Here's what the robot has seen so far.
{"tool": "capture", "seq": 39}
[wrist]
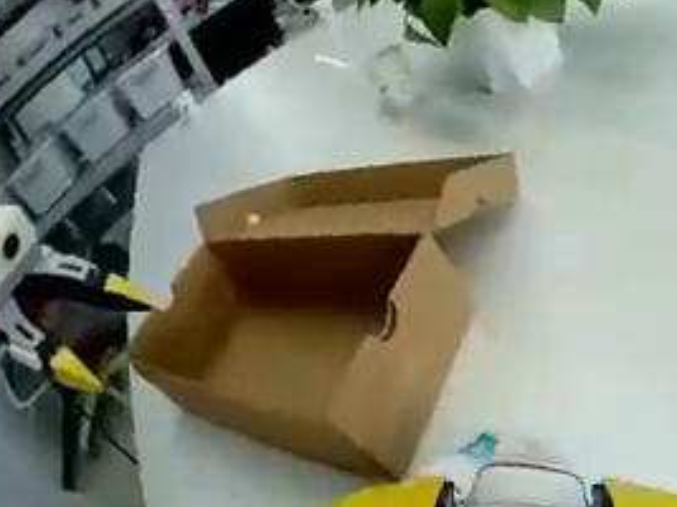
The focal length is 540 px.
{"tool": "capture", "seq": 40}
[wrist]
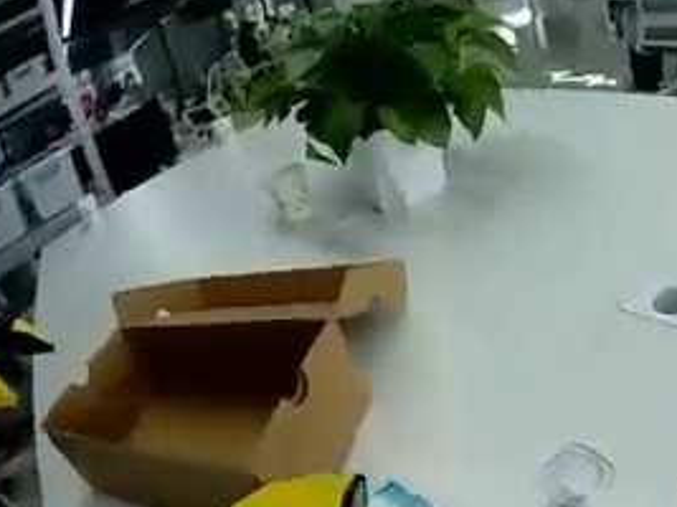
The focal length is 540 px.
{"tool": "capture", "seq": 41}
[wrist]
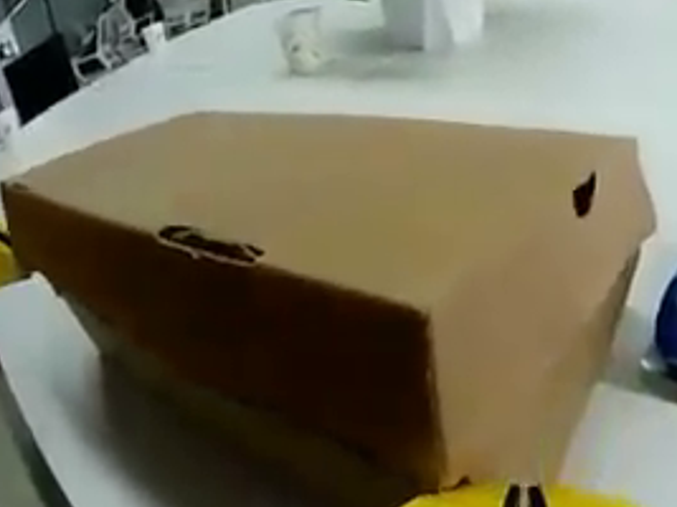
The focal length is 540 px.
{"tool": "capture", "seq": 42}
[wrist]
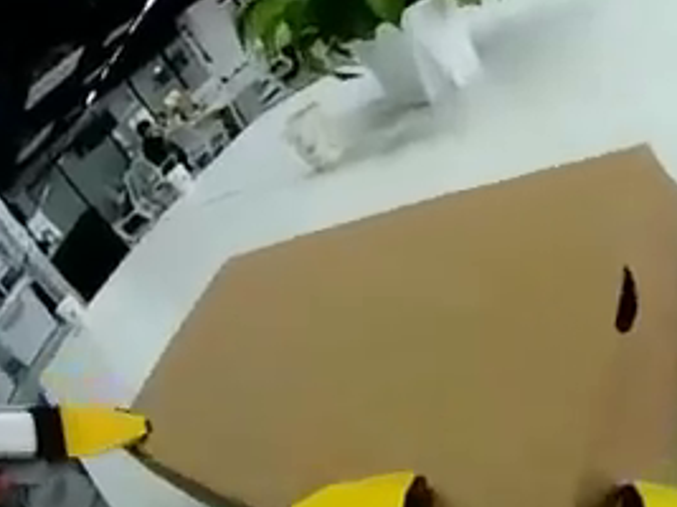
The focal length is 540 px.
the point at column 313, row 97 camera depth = 1409 millimetres
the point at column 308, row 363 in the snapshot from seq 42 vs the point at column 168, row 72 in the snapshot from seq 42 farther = The point at column 168, row 72 in the snapshot from seq 42
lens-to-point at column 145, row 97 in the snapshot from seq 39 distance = 2188 millimetres
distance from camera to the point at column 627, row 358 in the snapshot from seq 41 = 206 millimetres
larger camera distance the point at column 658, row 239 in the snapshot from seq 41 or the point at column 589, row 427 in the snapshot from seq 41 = The point at column 658, row 239 in the snapshot from seq 41
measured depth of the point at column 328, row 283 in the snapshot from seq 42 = 228 millimetres
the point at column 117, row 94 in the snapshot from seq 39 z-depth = 2159 millimetres
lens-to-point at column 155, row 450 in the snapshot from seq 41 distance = 252 millimetres
